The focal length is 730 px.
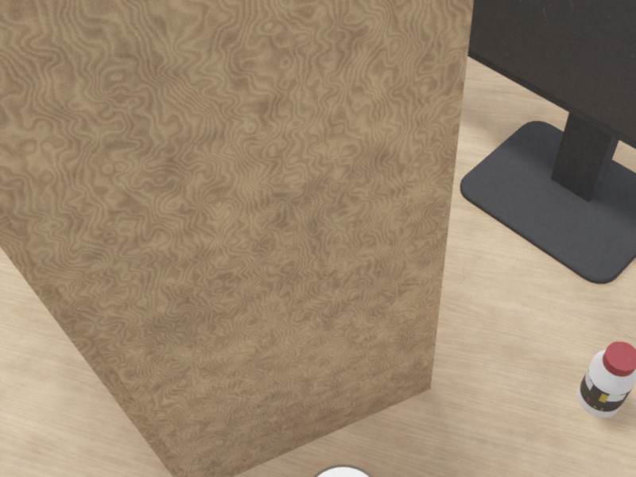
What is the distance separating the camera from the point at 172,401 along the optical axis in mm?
564

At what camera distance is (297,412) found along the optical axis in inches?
26.50

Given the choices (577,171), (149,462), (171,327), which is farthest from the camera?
(577,171)

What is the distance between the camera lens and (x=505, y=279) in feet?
2.743

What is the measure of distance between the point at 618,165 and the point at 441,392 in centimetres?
38.2

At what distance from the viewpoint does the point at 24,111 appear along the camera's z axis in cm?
31.9

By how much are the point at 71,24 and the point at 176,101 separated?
0.064 meters

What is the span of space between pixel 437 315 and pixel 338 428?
18.4cm

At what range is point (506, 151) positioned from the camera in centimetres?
93.7

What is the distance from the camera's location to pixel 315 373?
627 mm

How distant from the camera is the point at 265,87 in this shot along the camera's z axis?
1.193 ft

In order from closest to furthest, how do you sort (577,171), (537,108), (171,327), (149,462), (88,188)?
(88,188), (171,327), (149,462), (577,171), (537,108)

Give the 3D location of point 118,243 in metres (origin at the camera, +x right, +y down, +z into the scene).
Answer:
(-0.111, 0.003, 0.406)

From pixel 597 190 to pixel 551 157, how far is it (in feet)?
0.254

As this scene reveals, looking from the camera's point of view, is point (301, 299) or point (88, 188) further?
point (301, 299)

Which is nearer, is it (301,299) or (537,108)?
(301,299)

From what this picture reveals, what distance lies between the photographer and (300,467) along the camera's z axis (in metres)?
0.727

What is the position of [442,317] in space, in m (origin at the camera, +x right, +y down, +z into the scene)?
(0.139, 0.089, 0.813)

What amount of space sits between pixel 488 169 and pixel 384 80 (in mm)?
557

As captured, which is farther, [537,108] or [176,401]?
[537,108]

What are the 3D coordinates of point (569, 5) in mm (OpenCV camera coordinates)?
(246, -228, 710)

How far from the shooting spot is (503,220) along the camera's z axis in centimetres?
87.4

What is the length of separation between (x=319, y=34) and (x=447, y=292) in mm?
527
